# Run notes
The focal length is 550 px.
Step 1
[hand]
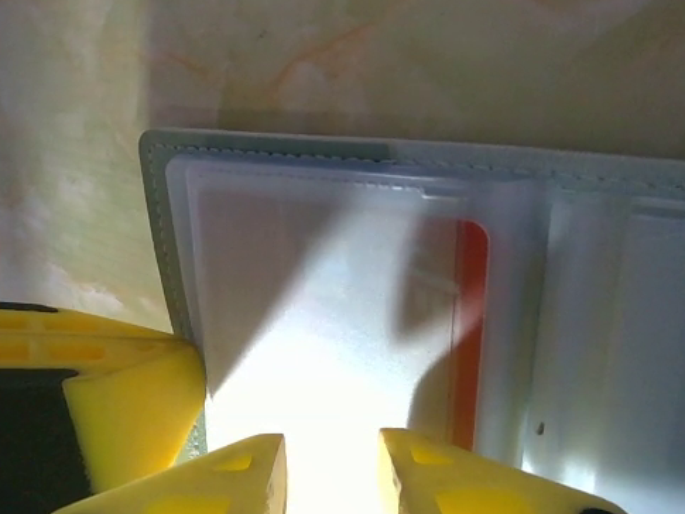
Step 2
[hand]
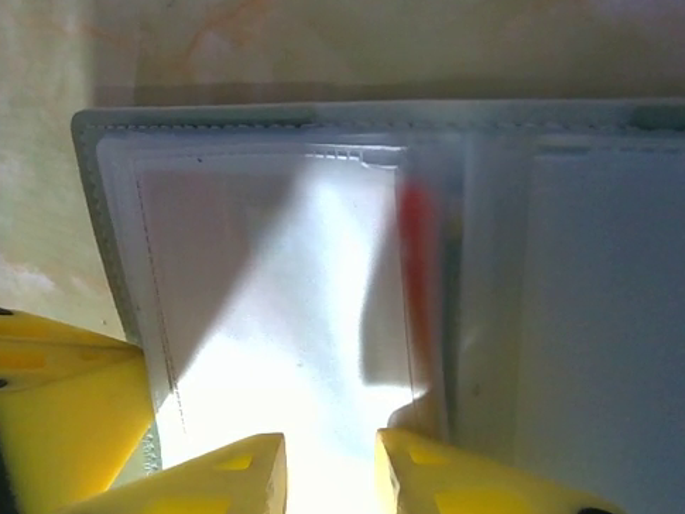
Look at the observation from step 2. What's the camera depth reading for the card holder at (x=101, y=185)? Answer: about 11.9 centimeters
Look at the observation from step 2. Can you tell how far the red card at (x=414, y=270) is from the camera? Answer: about 8.6 centimeters
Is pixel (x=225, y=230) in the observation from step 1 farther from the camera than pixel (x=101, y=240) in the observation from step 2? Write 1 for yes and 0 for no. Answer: 0
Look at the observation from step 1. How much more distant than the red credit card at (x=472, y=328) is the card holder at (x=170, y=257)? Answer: about 3.7 centimeters
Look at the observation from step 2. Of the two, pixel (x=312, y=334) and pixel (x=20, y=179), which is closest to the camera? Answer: pixel (x=312, y=334)
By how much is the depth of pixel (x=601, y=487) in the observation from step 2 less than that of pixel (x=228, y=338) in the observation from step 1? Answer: 2.9 centimeters
